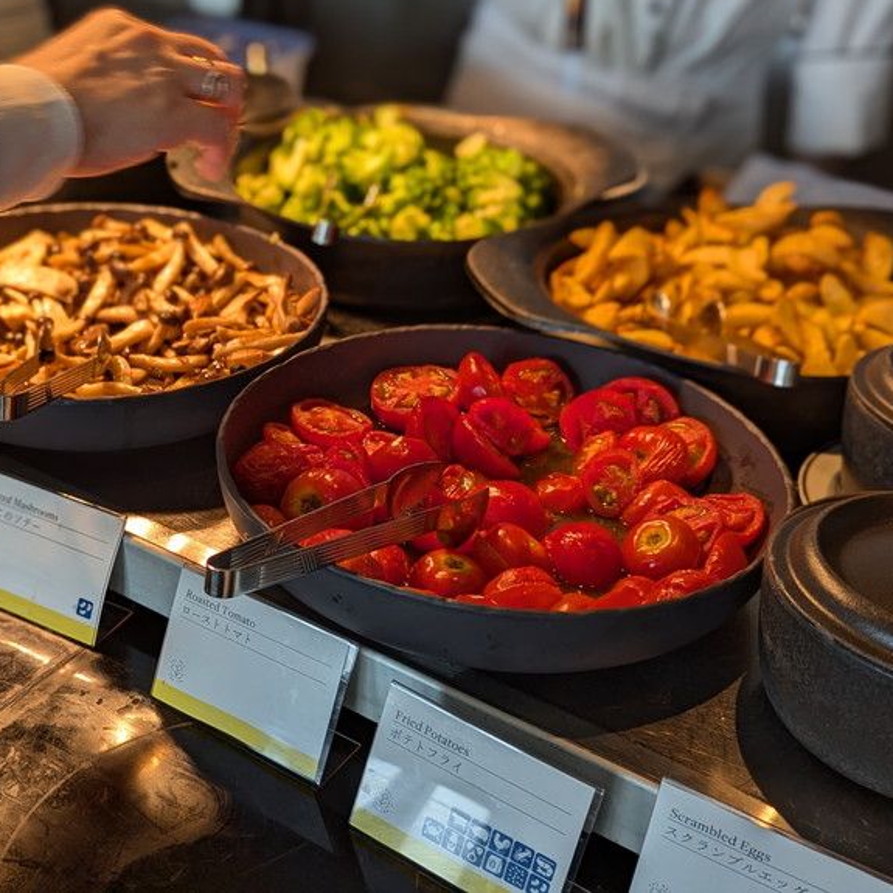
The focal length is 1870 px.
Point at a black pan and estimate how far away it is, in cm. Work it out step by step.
Pixel: (474, 620)
Edge pixels: (218, 434), (754, 583)
Size in the image = sqrt((754 - 218)^2 + (583 - 434)^2) = 556 px
True size ≈ 25.6 cm
Distance from the camera = focal length * true size / size in the image = 1870 * 25.6 / 556 = 86.1 cm
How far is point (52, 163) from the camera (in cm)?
93.2
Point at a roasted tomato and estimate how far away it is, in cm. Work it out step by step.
Pixel: (272, 469)
Edge pixels: (236, 485), (320, 449)
Size in the image = sqrt((320 - 236)^2 + (485 - 449)^2) = 91 px
True size ≈ 4.7 cm
Distance from the camera = focal length * true size / size in the image = 1870 * 4.7 / 91 = 96.6 cm
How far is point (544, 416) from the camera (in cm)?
103.0
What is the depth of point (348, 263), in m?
1.193
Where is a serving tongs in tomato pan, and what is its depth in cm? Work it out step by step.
Pixel: (351, 508)
Edge pixels: (205, 576), (485, 489)
Size in the image = sqrt((485 - 205)^2 + (576 - 489)^2) = 293 px
True size ≈ 13.6 cm
Distance from the camera = focal length * true size / size in the image = 1870 * 13.6 / 293 = 86.8 cm
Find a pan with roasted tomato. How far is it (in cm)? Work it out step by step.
Pixel: (553, 476)
Edge pixels: (222, 438), (763, 541)
Size in the image = sqrt((763 - 222)^2 + (541 - 438)^2) = 551 px
True size ≈ 28.1 cm
Distance from the camera = focal length * true size / size in the image = 1870 * 28.1 / 551 = 95.4 cm
